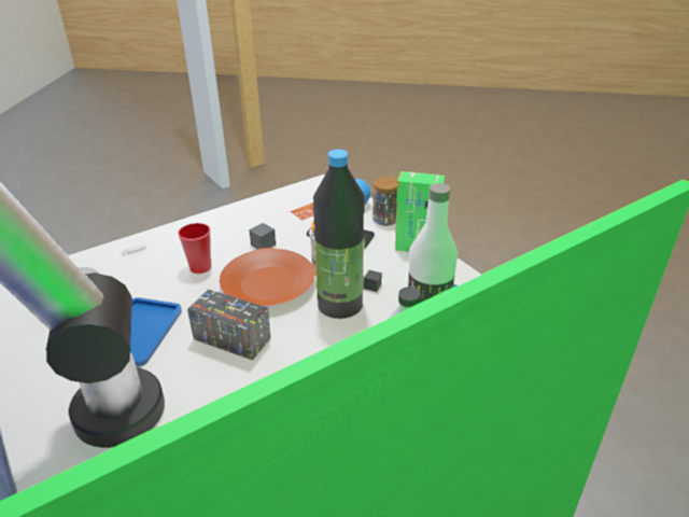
The scene depth at the jar at [384, 200] is 1.33 m.
Taking depth into account, the cup at [196, 248] and the block at [373, 280] are 0.35 m apart.
Comparing how far the cup at [196, 248] and the point at [449, 226] are from the camera, the farther is the point at [449, 226].
The distance from the camera to the block at [373, 280] is 1.17 m.
For the box at [229, 323] versus the point at [29, 292], closer to the camera is the point at [29, 292].
Ranking the point at [209, 198] and the point at [37, 266] by depth, the farther comes out as the point at [209, 198].
